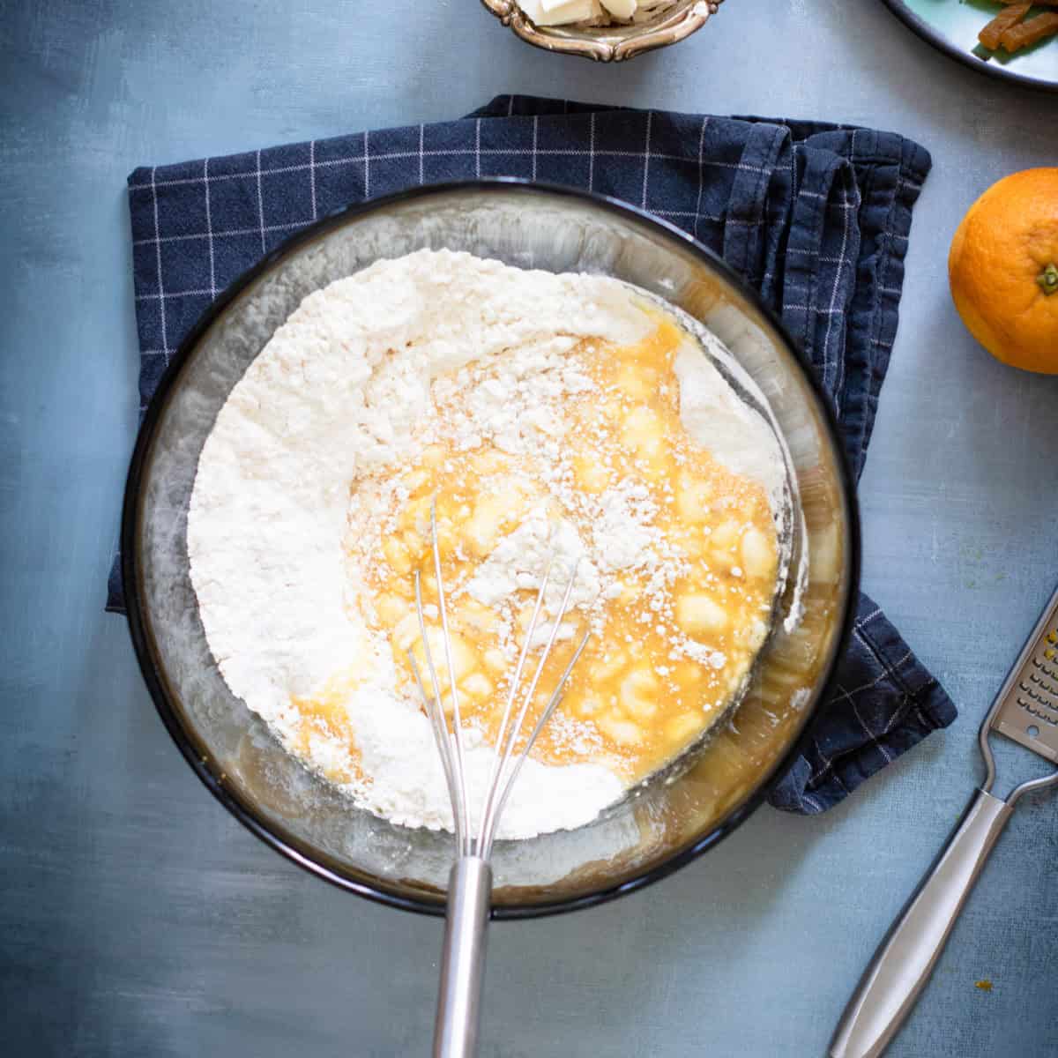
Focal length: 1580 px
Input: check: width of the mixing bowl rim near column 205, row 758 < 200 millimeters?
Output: no
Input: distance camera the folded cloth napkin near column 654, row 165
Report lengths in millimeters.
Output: The camera is 571 millimeters from the folded cloth napkin near column 654, row 165.
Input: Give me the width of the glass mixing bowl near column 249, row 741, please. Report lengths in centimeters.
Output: 25 centimeters or so.
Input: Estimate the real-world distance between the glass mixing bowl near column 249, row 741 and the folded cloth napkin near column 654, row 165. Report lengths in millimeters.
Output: The distance is about 251 millimeters.
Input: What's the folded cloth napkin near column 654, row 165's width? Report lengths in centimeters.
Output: I'd put it at 28 centimeters.
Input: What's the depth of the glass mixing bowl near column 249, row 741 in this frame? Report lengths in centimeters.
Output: About 56 centimeters from the camera.
